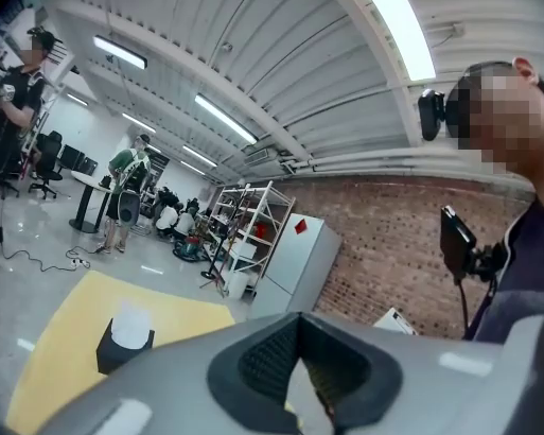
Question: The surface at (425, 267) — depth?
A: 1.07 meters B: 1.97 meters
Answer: A

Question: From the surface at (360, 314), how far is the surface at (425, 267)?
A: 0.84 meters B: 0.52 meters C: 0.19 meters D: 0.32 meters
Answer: A

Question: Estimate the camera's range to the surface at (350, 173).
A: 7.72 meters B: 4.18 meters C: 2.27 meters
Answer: C

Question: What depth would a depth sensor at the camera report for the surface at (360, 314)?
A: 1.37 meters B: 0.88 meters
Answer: A

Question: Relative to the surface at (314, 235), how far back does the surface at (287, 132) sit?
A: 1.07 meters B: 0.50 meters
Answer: A

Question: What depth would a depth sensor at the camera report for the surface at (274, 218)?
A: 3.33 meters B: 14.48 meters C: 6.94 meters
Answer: A

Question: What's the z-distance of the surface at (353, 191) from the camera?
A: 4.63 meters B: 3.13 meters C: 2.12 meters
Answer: C

